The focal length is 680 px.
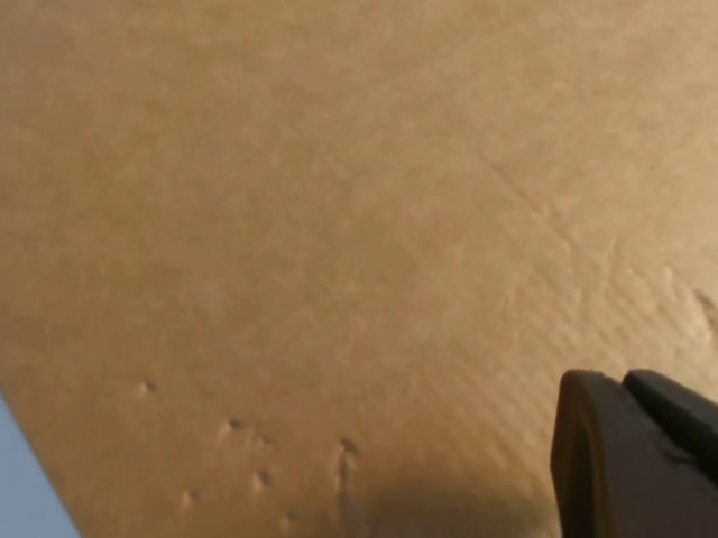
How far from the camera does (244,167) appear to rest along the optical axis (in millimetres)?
163

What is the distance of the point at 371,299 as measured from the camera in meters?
0.15

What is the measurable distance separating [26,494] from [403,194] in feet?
0.33

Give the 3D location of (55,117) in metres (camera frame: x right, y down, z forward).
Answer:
(-0.070, -0.038, 0.163)

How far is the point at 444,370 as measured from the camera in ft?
0.47

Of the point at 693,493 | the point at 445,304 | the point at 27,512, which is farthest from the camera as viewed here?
the point at 445,304

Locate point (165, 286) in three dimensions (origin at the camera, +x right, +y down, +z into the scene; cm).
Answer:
(-3.9, 0.2, 14.3)

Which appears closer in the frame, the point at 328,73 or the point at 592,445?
the point at 592,445

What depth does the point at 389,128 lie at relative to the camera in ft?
0.58

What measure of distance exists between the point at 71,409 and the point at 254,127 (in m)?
0.08

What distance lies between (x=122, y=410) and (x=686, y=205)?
0.14 meters

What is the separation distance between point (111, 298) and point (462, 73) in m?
0.11

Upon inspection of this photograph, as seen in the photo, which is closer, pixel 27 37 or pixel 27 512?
pixel 27 512

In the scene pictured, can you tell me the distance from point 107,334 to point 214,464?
34 millimetres

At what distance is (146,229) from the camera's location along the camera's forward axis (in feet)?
0.49

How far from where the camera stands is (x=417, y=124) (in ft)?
0.59

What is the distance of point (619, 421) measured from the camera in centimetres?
9.6

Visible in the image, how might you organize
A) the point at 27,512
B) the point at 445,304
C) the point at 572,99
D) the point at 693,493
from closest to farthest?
the point at 693,493
the point at 27,512
the point at 445,304
the point at 572,99

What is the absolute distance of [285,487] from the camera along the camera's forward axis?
12.5 cm

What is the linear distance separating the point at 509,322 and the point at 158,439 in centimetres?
7.7

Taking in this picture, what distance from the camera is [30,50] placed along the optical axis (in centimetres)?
17.3

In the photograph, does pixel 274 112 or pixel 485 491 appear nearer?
pixel 485 491

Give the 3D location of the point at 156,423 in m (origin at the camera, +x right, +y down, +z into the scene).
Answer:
(-0.036, 0.027, 0.128)
